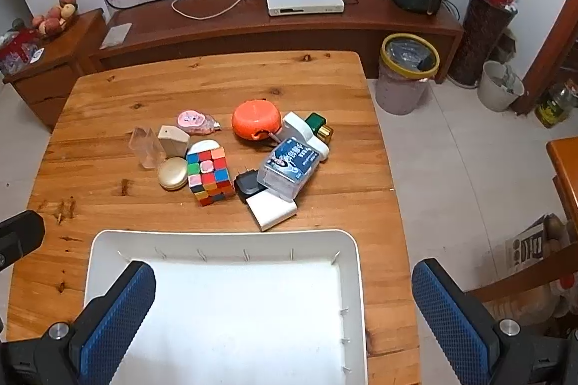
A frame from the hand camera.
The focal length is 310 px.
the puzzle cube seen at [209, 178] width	0.055 metres
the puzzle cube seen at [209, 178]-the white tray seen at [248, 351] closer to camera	The white tray
